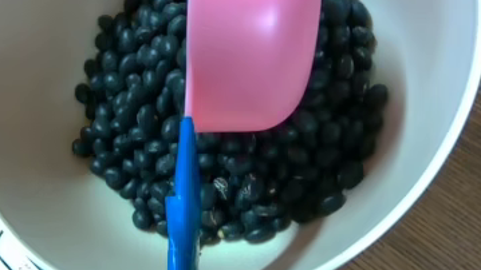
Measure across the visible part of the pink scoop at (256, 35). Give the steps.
True size ≈ 3.4 cm
Opposite edges: (186, 34), (315, 37)
Size in the image = sqrt((315 - 186)^2 + (37 - 34)^2) = 129 px
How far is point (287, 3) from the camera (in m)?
0.105
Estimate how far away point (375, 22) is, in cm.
16.5
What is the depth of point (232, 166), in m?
0.168
